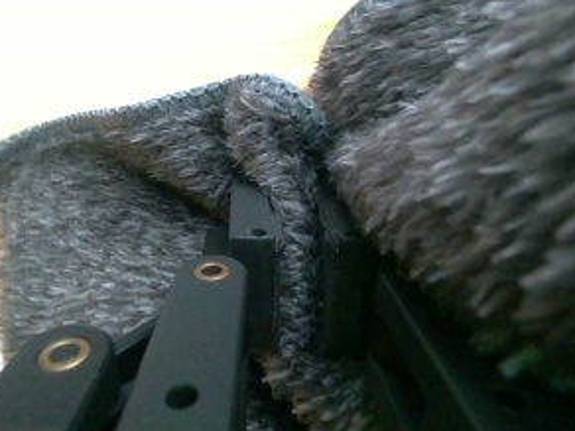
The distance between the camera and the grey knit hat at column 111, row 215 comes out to 12.6 centimeters.
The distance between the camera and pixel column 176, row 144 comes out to 12.2 centimeters.
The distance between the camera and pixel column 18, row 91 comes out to 17.9 centimeters.
